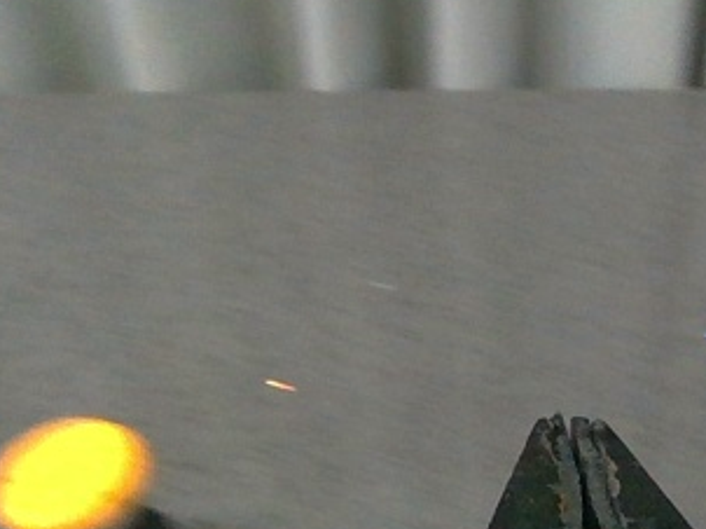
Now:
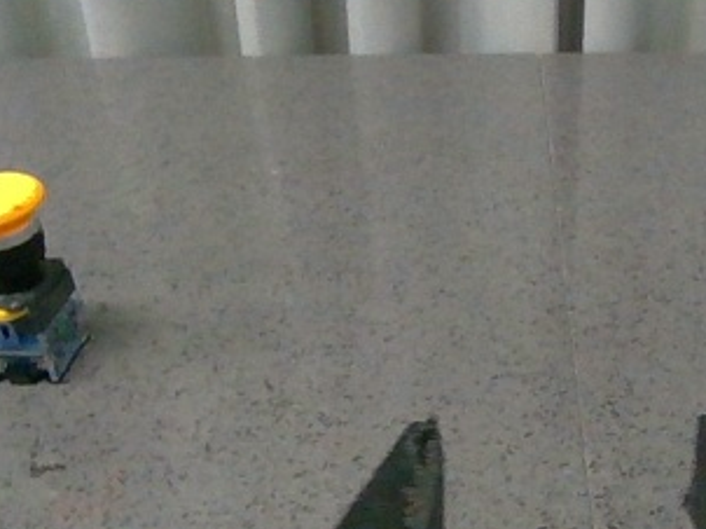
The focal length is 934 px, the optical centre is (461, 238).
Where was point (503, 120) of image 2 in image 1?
[645, 200]
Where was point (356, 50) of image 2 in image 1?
[447, 83]
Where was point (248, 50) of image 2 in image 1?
[321, 82]
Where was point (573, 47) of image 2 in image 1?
[704, 80]
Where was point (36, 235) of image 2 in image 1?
[134, 514]
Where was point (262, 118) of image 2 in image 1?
[354, 194]
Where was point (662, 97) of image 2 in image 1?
out of view
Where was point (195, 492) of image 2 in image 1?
out of view
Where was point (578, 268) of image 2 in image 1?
out of view
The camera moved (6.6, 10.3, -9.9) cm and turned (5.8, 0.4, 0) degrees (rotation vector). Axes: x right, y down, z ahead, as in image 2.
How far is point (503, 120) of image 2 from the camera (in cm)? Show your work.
Match in image 1: (645, 200)
Lens distortion: small
Without the rotation = (645, 200) rotated by (-5.8, -0.4, 0) degrees = (638, 295)
Disparity in y = 295 - 120 = 175 px
Pixels from centre = 295 - 238 = 57 px
Depth = (focal length · move down - pixels from centre · move ahead) / disparity = (934 · 10.3 - 57 · (-9.9)) / 175 = (9620.2 - (-564.3)) / 175 = 10184.5 / 175 = 58.2 cm
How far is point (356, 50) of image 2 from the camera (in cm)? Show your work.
Match in image 1: (447, 83)
Lens distortion: small
Without the rotation = (447, 83) rotated by (-5.8, -0.4, 0) degrees = (441, 179)
Disparity in y = 179 - 50 = 129 px
Pixels from centre = 179 - 238 = -59 px
Depth = (focal length · move down - pixels from centre · move ahead) / disparity = (934 · 10.3 - (-59) · (-9.9)) / 129 = (9620.2 - 584.1) / 129 = 9036.1 / 129 = 70.0 cm
